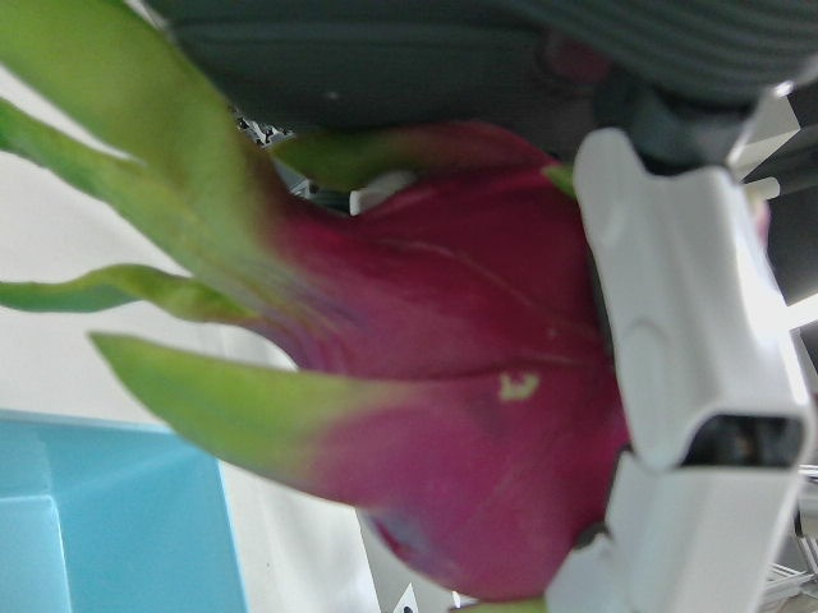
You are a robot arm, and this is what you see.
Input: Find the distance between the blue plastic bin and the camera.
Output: 36.0cm
